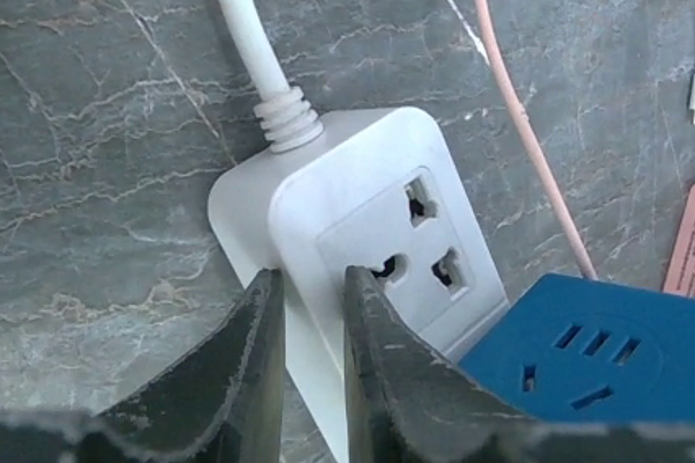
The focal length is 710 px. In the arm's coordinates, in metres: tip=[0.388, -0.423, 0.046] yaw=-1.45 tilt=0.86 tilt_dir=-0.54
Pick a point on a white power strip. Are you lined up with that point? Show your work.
White power strip: pixel (336, 204)
Going straight down, the gripper lands at: (232, 245)
Error right in the image ≈ 0.004 m
Error up in the image ≈ 0.018 m
Image right, in the arm's axes = (cos(yaw), sin(yaw)) = (cos(-1.45), sin(-1.45)) = (0.121, -0.993)
Image up, in the arm's axes = (-sin(yaw), cos(yaw)) = (0.993, 0.121)
Move = error right * image right + error up * image up = 0.004 * (0.121, -0.993) + 0.018 * (0.993, 0.121) = (0.018, -0.002) m
Goal = tip + move = (0.388, -0.423) + (0.018, -0.002) = (0.406, -0.425) m
Distance to move = sqrt(0.018^2 + (-0.002)^2) = 0.018 m
Lined up (within 0.02 m)? 0.018 < 0.02, so yes
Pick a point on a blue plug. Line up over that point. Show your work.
Blue plug: pixel (606, 351)
Going straight down, the gripper lands at: (232, 245)
Error right in the image ≈ 0.045 m
Error up in the image ≈ -0.011 m
Image right, in the arm's axes = (cos(yaw), sin(yaw)) = (cos(-1.45), sin(-1.45)) = (0.121, -0.993)
Image up, in the arm's axes = (-sin(yaw), cos(yaw)) = (0.993, 0.121)
Move = error right * image right + error up * image up = 0.045 * (0.121, -0.993) + (-0.011) * (0.993, 0.121) = (-0.005, -0.046) m
Goal = tip + move = (0.388, -0.423) + (-0.005, -0.046) = (0.383, -0.469) m
Distance to move = sqrt((-0.005)^2 + (-0.046)^2) = 0.046 m
Lined up before the move (within 0.02 m)? 0.046 >= 0.02, so no
